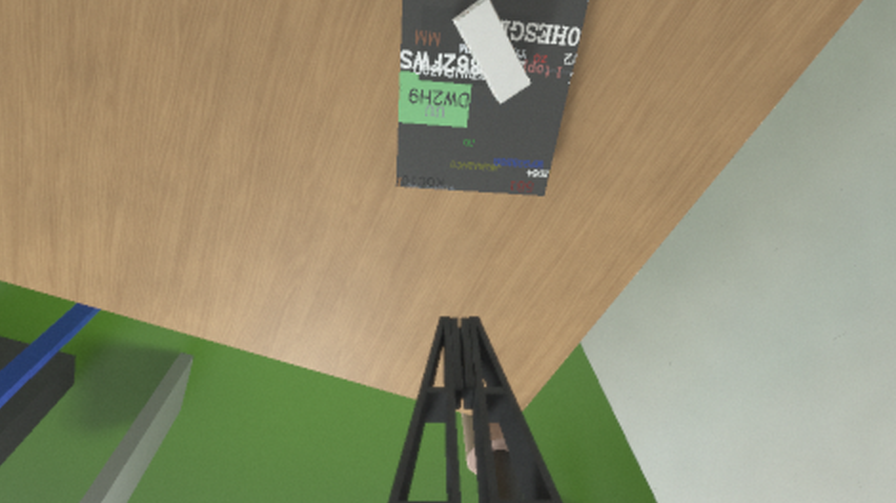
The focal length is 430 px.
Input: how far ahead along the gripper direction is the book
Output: 27.5 centimetres
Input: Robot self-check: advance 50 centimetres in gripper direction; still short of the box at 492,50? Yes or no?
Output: No
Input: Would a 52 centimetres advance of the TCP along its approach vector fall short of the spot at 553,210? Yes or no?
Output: No
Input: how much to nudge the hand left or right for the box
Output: 3.7 centimetres to the right
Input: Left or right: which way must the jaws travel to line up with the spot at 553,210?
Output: Right
